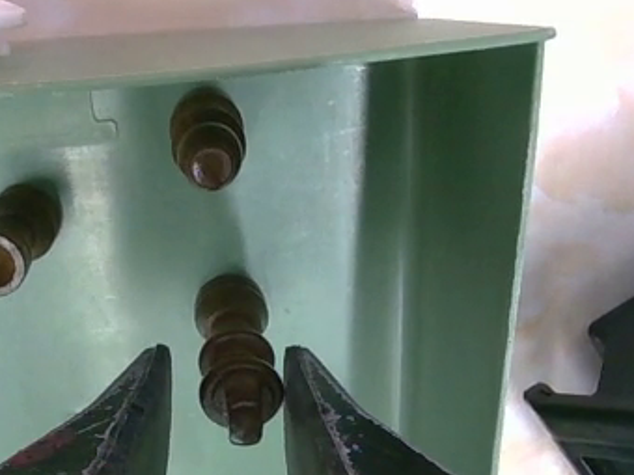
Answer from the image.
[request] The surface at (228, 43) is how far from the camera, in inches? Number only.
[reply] 5.1
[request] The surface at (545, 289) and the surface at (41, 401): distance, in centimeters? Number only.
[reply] 13.5
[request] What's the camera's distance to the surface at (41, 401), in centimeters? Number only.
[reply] 18.4
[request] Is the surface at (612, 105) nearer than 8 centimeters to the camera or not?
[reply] no
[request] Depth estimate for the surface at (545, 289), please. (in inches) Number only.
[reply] 7.7
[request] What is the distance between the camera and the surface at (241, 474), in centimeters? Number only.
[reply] 20.1
